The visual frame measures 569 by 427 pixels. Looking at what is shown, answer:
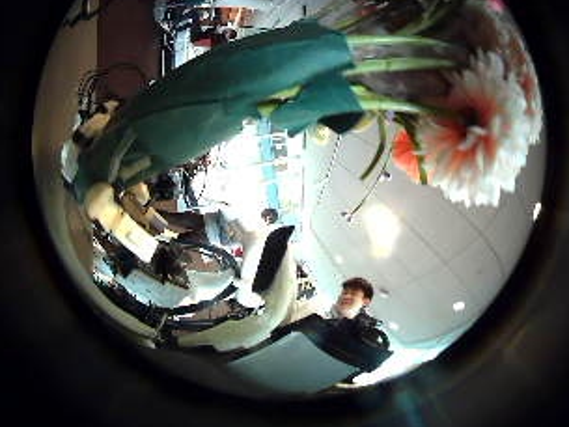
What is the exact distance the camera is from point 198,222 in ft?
4.659

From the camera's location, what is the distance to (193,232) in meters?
1.429

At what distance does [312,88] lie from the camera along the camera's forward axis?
1.23 inches

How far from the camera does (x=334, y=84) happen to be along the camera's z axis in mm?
29

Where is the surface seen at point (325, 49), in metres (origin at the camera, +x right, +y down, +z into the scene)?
(0.012, -0.044, 0.020)

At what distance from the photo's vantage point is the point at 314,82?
30 millimetres

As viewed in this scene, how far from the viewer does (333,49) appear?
20 millimetres

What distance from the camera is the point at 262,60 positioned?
2.3cm

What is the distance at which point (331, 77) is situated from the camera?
0.028 m

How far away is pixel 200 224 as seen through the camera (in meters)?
1.430

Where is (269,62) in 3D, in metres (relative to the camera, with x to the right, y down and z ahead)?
(-0.005, -0.041, 0.024)
